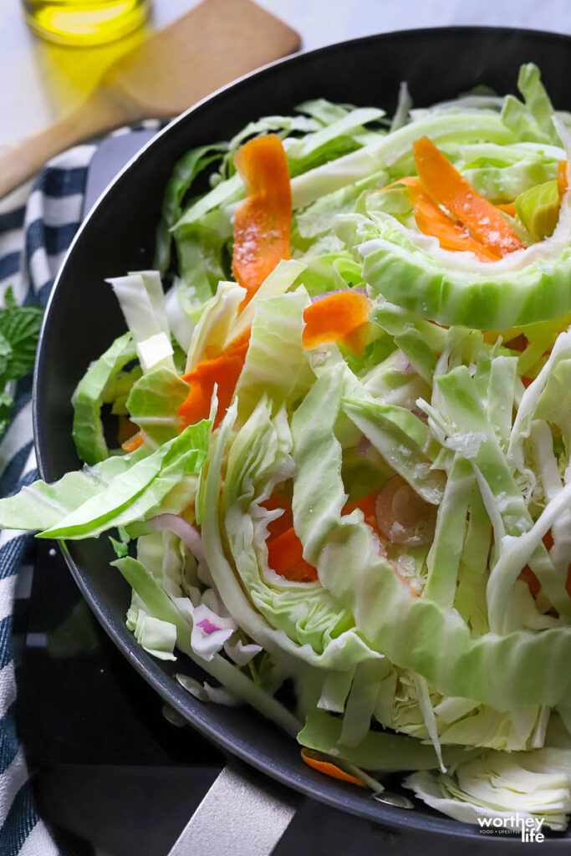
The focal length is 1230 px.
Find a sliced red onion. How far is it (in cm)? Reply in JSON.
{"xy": [404, 514], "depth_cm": 43.2}
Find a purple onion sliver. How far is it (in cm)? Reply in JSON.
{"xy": [181, 532], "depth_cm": 44.7}
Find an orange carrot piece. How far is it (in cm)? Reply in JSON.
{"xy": [261, 212], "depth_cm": 52.9}
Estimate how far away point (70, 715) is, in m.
0.482
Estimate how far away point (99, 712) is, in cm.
48.2
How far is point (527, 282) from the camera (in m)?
0.424
